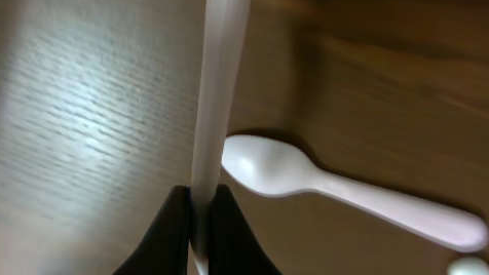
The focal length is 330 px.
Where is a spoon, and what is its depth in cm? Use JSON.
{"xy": [264, 162], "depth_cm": 17.8}
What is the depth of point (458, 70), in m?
0.16
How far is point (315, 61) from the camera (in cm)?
16.2
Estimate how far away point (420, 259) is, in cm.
20.5
